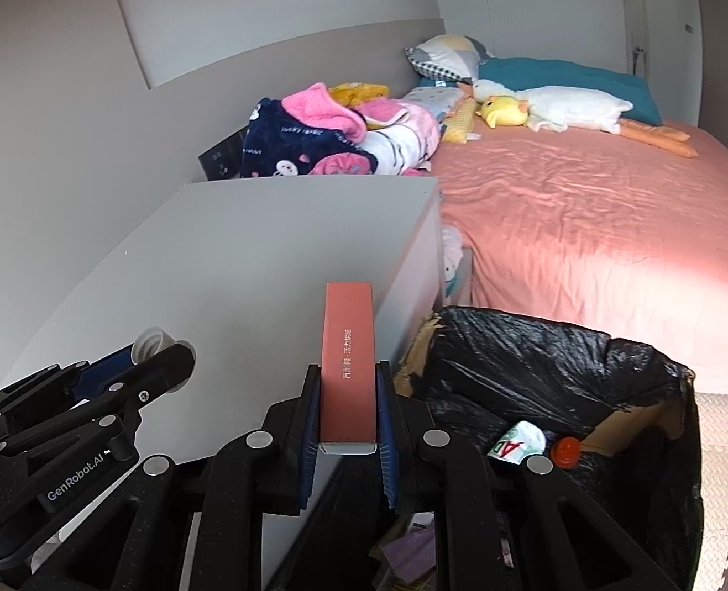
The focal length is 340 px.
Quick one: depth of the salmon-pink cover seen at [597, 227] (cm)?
Close to 69.6 cm.
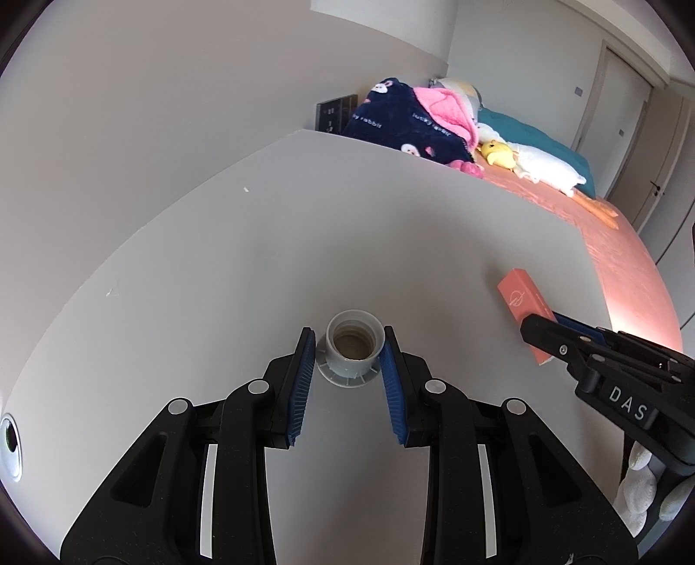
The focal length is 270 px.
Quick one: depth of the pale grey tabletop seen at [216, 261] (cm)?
Close to 18.9 cm.
